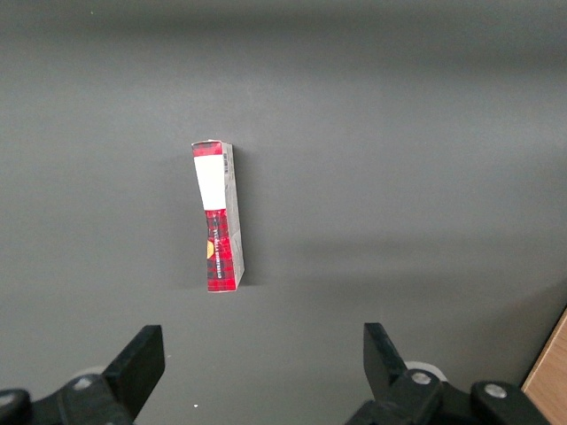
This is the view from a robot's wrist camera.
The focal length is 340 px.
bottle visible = No
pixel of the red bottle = Red bottle not visible
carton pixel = (219,217)
